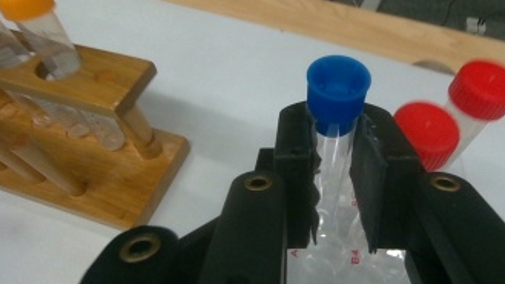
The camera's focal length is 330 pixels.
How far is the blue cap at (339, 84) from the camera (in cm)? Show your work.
Actual size ~ 2.1 cm
Opposite edges: (339, 56), (339, 134)
Size in the image = 134 - 56 = 78 px
Distance from the camera = focal length * actual size / size in the image = 330 * 2.1 / 78 = 8.9 cm
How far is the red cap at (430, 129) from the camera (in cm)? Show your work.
Actual size ~ 1.9 cm
Opposite edges: (415, 104), (447, 157)
Size in the image = sqrt((447 - 415)**2 + (157 - 104)**2) = 62 px
Distance from the camera = focal length * actual size / size in the image = 330 * 1.9 / 62 = 10.1 cm
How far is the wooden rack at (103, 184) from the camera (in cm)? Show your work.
Actual size ~ 10.0 cm
Opposite edges: (82, 46), (82, 215)
Size in the image = 215 - 46 = 169 px
Distance from the camera = focal length * actual size / size in the image = 330 * 10.0 / 169 = 19.5 cm
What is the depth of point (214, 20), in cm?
33.9
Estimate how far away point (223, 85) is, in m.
0.28
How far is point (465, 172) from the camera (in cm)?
23.5
